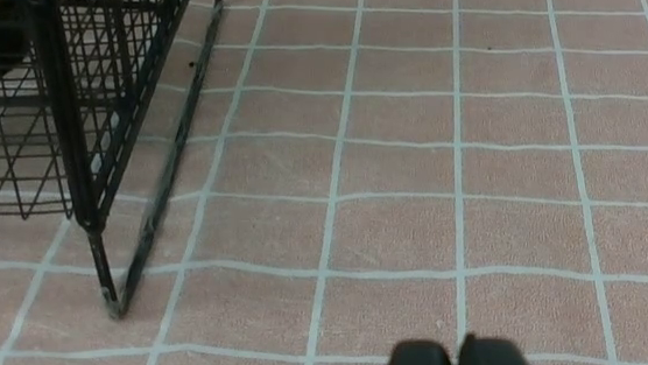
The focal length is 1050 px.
[request] depth from camera for the spot at pixel (206, 7)
Roughly is fine.
[reply] about 571 mm
[request] What depth does the camera see the spot at pixel (469, 43) at? Roughly is fine.
[reply] about 536 mm
[request] Camera distance of the spot at pixel (174, 286)? Roughly is fine.
[reply] about 392 mm
[request] what depth is the spot at pixel (400, 232) at
Roughly is fine.
[reply] about 415 mm
[request] Quick one: depth of the spot at pixel (445, 174)? Roughly is fine.
[reply] about 444 mm
[request] Could you work out the distance between the spot at pixel (507, 191) and the spot at pixel (469, 43)? Roughly is fine.
[reply] about 127 mm
[request] Find the depth of the spot at pixel (507, 191). Roughly is fine.
[reply] about 434 mm
